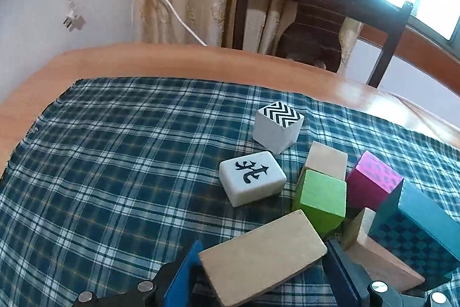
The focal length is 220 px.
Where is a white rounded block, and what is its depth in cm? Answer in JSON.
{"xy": [250, 178], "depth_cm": 14.3}
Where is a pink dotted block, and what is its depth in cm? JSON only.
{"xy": [371, 179], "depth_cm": 14.6}
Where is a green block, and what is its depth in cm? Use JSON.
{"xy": [321, 194], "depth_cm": 13.1}
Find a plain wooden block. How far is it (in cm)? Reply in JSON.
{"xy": [252, 264], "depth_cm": 9.8}
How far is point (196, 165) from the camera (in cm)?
16.4
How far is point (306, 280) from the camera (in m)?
0.125
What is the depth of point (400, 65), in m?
0.562
